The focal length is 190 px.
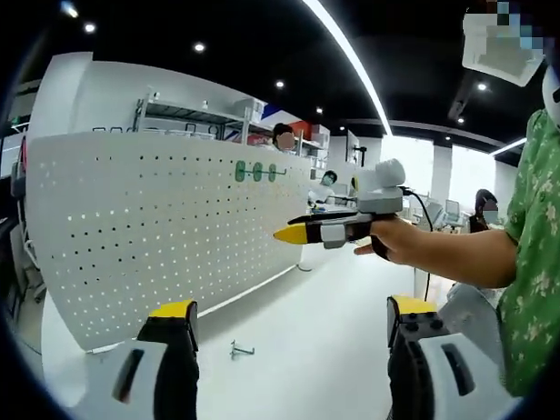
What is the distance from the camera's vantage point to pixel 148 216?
255 mm

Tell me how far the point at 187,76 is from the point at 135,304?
315.9 cm

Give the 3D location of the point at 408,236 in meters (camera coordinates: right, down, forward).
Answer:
(0.174, 0.036, 0.217)

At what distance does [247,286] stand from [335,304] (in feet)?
0.771

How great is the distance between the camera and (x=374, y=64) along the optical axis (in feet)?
6.717

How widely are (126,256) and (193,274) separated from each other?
0.142 meters

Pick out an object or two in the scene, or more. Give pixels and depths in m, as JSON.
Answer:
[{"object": "white table", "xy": [312, 335], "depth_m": 0.338}]

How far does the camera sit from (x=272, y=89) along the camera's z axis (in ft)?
11.419

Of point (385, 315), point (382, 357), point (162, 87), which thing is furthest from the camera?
point (162, 87)

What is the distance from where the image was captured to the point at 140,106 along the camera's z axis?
1695 mm

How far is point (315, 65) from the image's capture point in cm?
245.4

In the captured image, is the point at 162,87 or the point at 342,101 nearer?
the point at 162,87

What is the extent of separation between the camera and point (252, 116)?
2.755m

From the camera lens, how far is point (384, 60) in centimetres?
186.4

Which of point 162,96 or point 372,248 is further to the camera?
point 162,96

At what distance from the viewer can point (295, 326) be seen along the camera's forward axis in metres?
0.365

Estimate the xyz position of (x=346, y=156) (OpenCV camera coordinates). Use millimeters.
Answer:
(731, -588, 1972)

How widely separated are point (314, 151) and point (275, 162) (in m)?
4.569
